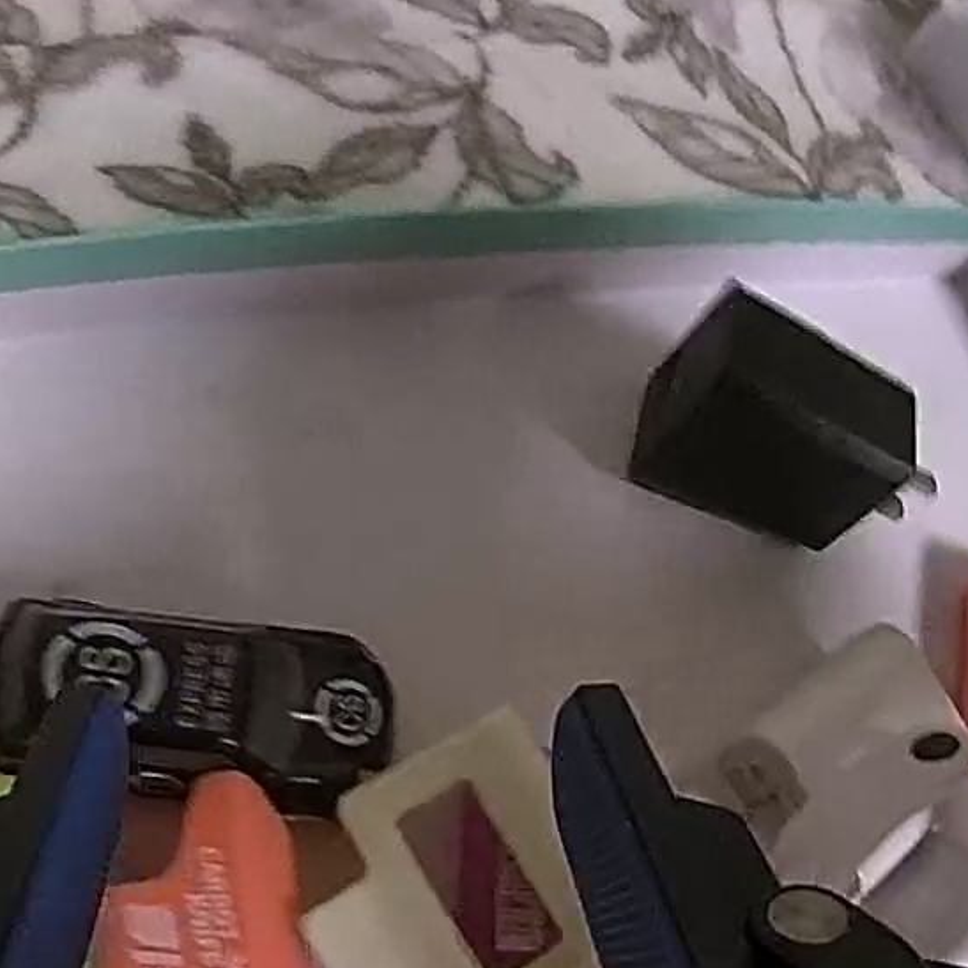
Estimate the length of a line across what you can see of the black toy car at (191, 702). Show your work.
Actual span ≈ 2.8 cm
Opposite edges: (181, 790), (201, 619)
Apparent span = sqrt((201 - 181)^2 + (790 - 619)^2) = 172 px
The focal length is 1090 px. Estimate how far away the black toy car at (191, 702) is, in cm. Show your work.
Depth = focal length * actual span / apparent span = 1090 * 2.8 / 172 = 17.7 cm
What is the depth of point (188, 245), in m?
0.206
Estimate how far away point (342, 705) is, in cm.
18.1
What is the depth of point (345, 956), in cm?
15.2
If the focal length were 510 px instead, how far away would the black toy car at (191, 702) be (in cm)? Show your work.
Depth = focal length * actual span / apparent span = 510 * 2.8 / 172 = 8.3 cm
